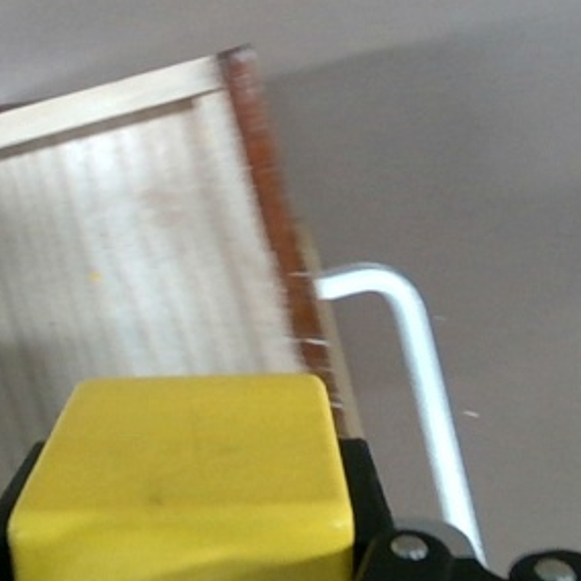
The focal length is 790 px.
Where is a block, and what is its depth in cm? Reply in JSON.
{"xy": [186, 504], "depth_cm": 11.6}
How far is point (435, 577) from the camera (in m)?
0.107
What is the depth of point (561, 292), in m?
0.402
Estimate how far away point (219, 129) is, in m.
0.248
